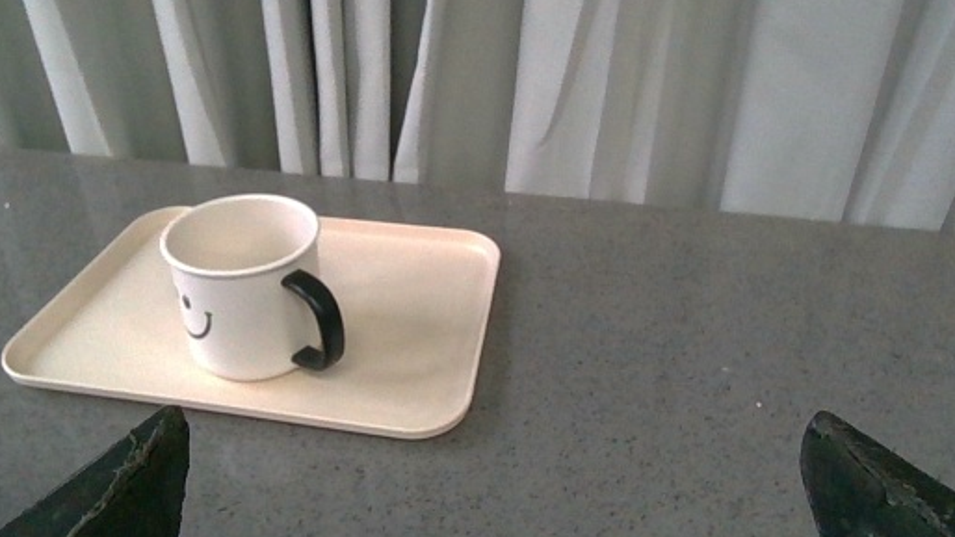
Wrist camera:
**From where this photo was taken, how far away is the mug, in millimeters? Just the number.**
432

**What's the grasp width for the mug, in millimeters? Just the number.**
86

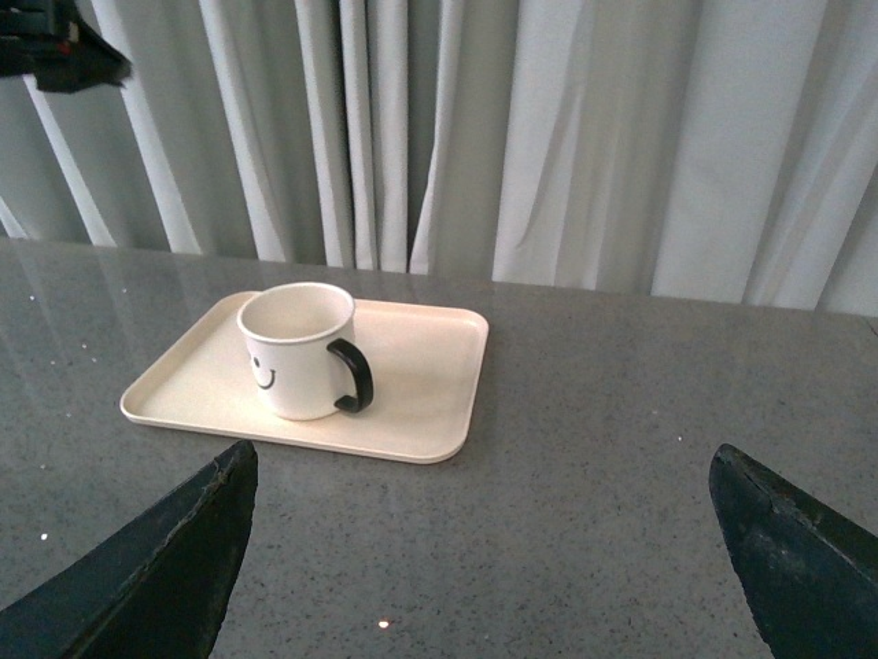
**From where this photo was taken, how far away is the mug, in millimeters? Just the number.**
497

